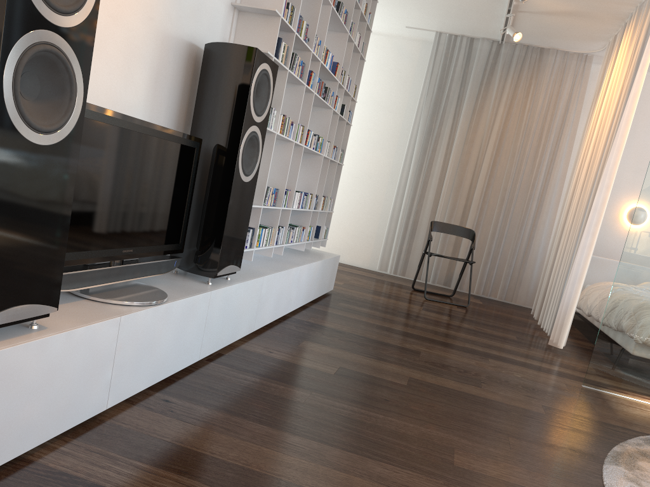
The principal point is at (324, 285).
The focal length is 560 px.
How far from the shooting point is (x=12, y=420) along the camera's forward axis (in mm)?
1357

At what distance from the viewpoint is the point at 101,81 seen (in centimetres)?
190

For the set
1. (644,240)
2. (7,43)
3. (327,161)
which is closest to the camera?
(7,43)

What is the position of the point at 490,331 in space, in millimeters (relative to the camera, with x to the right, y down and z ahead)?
(1354, 378, 4578)

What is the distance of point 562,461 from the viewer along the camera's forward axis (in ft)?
7.16

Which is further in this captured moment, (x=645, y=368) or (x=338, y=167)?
(x=338, y=167)

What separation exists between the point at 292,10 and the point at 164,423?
2.13m

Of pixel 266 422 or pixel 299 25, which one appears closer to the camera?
pixel 266 422

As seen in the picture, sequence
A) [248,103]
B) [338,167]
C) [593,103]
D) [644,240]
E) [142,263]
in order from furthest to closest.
[593,103]
[338,167]
[644,240]
[248,103]
[142,263]

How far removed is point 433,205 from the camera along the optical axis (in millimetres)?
6395

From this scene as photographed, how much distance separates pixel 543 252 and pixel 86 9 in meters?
5.72

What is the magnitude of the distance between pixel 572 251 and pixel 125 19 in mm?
3800

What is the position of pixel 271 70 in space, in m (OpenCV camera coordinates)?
(-0.23, -0.95, 2.46)

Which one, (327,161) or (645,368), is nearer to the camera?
(645,368)

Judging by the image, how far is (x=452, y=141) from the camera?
20.6 feet

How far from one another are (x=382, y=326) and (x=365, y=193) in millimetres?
3310

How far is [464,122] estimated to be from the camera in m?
6.20

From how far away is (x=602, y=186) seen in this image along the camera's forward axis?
160 inches

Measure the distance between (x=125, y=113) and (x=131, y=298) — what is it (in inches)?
28.0

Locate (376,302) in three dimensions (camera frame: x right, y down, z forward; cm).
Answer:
(44, 15, 479)

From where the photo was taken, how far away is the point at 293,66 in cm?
303

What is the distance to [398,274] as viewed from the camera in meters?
6.57

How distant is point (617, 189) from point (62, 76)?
20.7 ft
